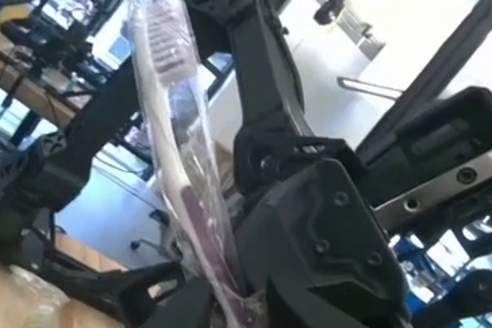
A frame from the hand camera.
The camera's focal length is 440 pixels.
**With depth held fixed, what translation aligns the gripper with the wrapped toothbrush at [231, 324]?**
0.1 inches left, 0.4 inches down

